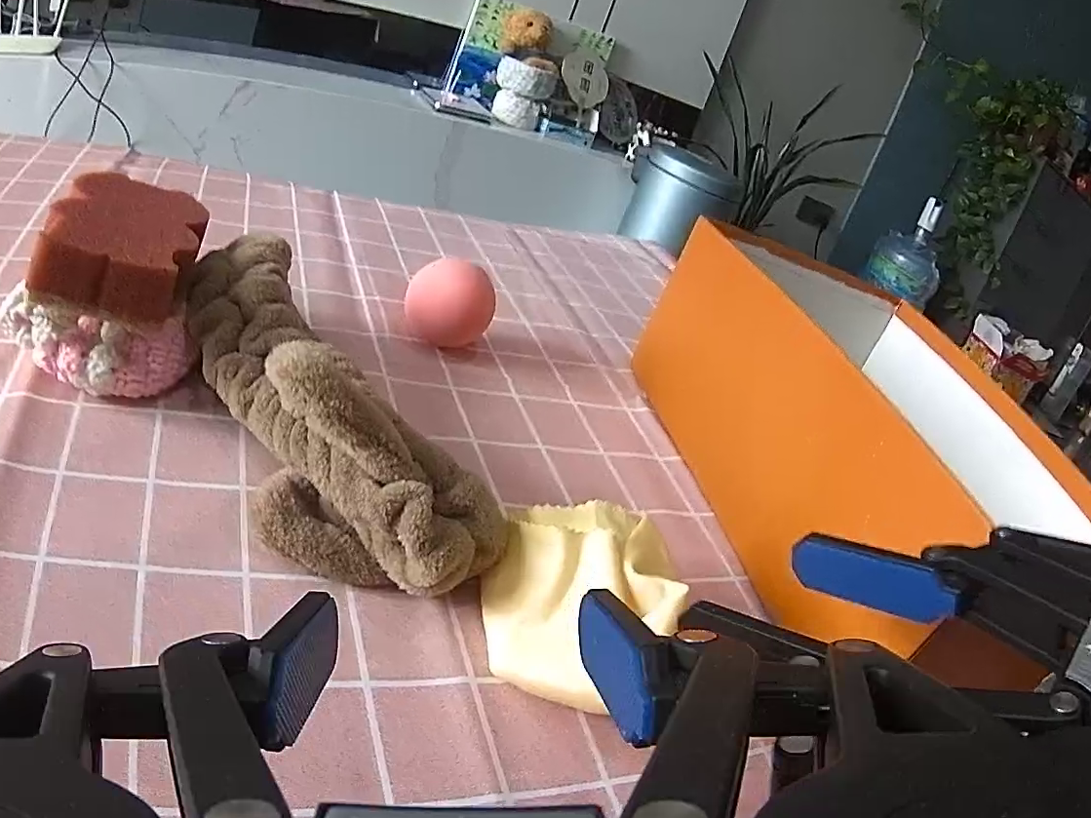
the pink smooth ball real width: 0.05 metres
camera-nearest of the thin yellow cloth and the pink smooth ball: the thin yellow cloth
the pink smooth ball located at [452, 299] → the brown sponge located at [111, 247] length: 0.19 metres
